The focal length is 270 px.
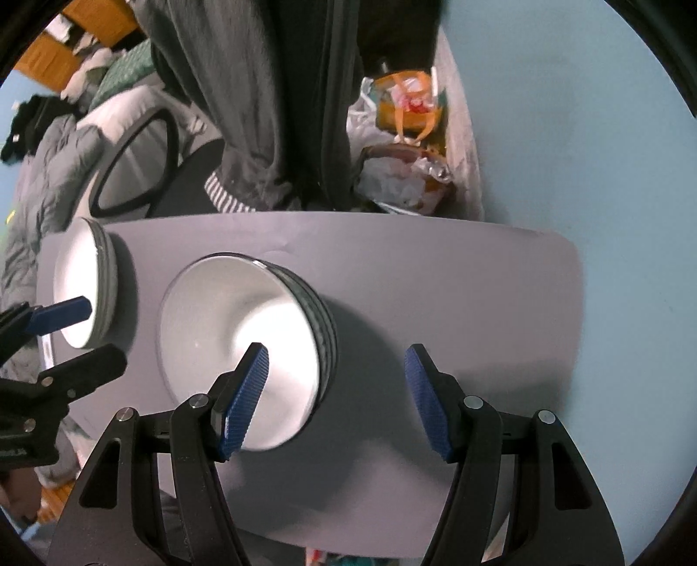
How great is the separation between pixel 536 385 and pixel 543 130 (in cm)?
28.0

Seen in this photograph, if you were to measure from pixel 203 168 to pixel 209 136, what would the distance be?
2.389 feet

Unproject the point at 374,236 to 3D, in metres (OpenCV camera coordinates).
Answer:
(0.030, -0.042, 0.228)

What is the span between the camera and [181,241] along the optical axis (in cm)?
25.7

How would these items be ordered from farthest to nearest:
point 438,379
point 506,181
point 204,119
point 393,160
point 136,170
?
point 204,119 > point 136,170 > point 393,160 > point 506,181 > point 438,379

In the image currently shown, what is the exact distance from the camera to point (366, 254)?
22.8 centimetres

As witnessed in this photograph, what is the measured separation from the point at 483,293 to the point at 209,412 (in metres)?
0.222

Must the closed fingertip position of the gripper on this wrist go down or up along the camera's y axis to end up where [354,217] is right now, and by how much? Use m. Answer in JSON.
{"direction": "up", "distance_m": 0.095}

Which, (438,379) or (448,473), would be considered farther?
(448,473)

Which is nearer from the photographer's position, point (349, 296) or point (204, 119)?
point (349, 296)

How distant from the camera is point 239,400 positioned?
83mm

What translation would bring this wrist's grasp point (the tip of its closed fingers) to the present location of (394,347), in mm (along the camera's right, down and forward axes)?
(45, 17, 93)

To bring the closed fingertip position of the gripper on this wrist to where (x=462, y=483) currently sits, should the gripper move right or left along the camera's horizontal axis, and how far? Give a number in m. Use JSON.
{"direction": "right", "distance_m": 0.028}

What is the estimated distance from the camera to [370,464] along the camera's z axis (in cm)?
21.9

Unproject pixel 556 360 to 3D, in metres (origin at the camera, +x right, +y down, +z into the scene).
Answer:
(0.217, 0.076, 0.199)

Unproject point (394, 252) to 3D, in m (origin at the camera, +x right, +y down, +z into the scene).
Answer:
(0.047, -0.027, 0.225)

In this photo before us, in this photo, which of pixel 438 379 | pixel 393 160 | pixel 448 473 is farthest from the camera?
pixel 393 160

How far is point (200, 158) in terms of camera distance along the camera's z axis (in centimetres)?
50.1

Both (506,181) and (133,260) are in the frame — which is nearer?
(133,260)

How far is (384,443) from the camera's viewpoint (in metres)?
0.219

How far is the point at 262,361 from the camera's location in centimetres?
11.2

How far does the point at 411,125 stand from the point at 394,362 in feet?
2.148

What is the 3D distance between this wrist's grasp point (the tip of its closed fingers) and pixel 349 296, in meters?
0.104

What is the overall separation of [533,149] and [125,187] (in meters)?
1.174

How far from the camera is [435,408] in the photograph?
0.262 ft

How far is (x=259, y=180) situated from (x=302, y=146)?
12.7 centimetres

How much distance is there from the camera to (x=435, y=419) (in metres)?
0.078
